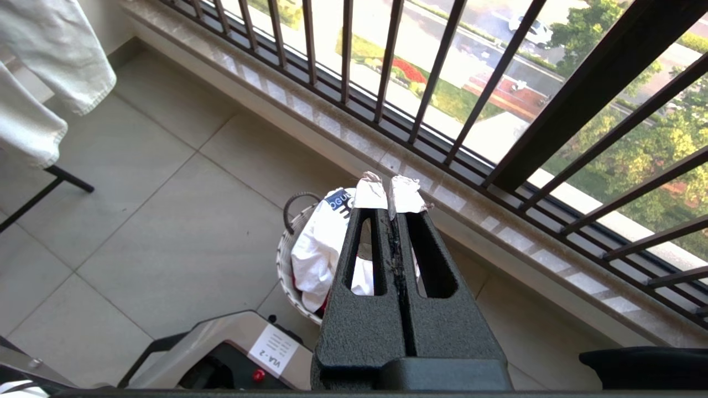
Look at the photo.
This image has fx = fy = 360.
Operator: What depth would a depth sensor at the camera report for pixel (97, 252)? Answer in a sentence.
Robot: I'd say 1.22 metres.
Operator: How much distance separates the camera from the laundry basket at pixel (285, 266)? Tell me briefly.
Robot: Depth: 0.94 metres.
Operator: i need the depth for pixel (326, 99)
Answer in a sentence.
Robot: It's 1.18 metres away.
Operator: In terms of distance to the camera, which is greater: pixel (284, 63) or pixel (146, 51)? Answer in a sentence.
Robot: I think pixel (146, 51).
